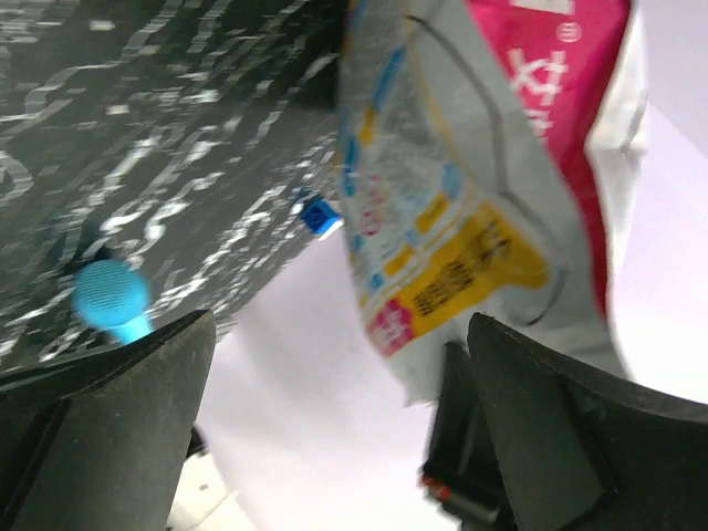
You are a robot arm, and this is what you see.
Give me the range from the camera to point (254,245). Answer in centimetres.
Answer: About 54.2 centimetres.
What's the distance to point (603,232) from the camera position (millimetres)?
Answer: About 178 millimetres.
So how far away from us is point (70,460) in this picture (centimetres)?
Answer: About 7.1 centimetres.
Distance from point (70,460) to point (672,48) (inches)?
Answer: About 28.7 inches.
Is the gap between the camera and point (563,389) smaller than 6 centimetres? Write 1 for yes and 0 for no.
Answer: 0
